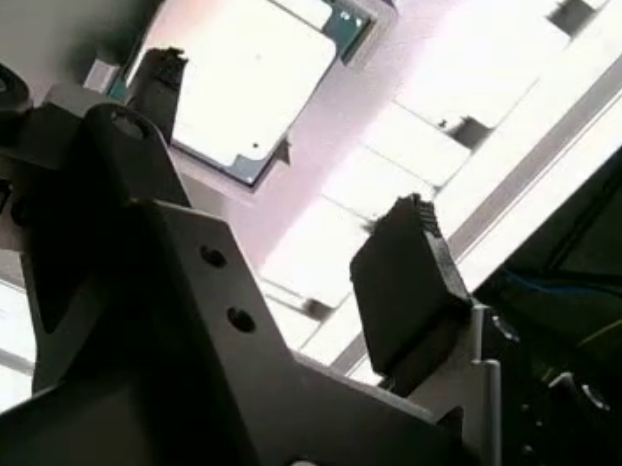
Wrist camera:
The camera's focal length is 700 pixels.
Q1. how far behind pixel (252, 361), depth-wise, is pixel (482, 407)? Give it in cm. No need to be exact. Answer in JSON.
A1. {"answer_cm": 2}

Q2. which is deeper pixel (282, 167) or pixel (571, 210)
Answer in JSON.
A2. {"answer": "pixel (571, 210)"}

Q3. is pixel (468, 213) more distant from the lens than pixel (166, 313)
Answer in JSON.
A3. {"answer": true}

Q4. how far is pixel (571, 210) from pixel (468, 213) in real life
Give it in cm. No need to be exact. Answer in JSON.
A4. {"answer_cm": 103}

Q5. So is pixel (262, 384) further from the camera than 20 centimetres, would you say? Answer in JSON.
A5. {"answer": false}

Q6. How far does pixel (262, 384) sit from pixel (282, 167)? Give it in cm. No need to be exact. Answer in JSON.
A6. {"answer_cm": 12}

